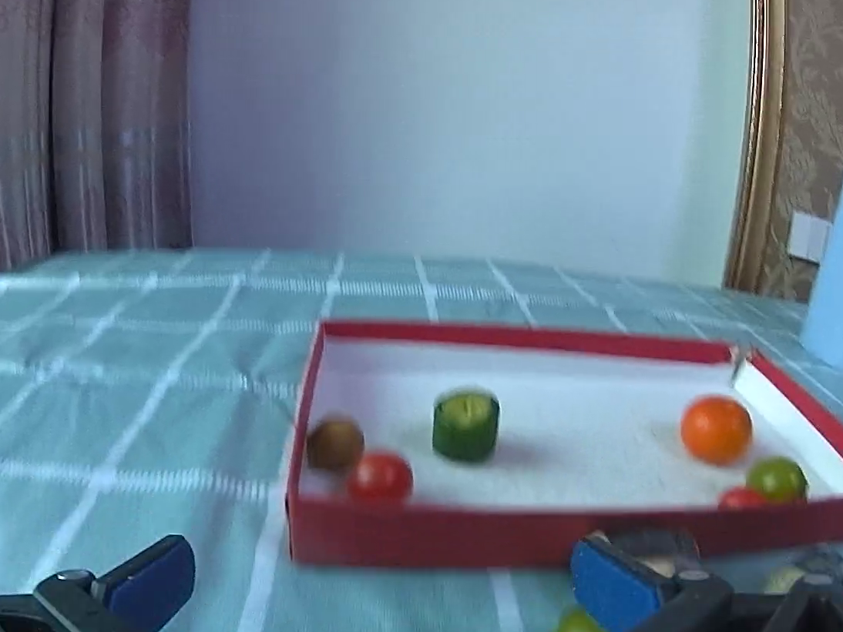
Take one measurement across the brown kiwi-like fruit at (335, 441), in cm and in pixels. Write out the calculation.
Physical size ≈ 2.6 cm
Opposite edges: (335, 416), (335, 472)
Size in the image = 472 - 416 = 56 px
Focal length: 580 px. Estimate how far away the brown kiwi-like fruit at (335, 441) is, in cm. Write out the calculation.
Distance from the camera = focal length * physical size / size in the image = 580 * 2.6 / 56 = 26.9 cm
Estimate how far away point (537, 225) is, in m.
1.15
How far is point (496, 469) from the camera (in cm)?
27.9
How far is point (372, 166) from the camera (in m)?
1.18
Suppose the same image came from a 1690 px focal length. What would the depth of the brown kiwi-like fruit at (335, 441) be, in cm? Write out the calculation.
Distance from the camera = focal length * physical size / size in the image = 1690 * 2.6 / 56 = 78.5 cm
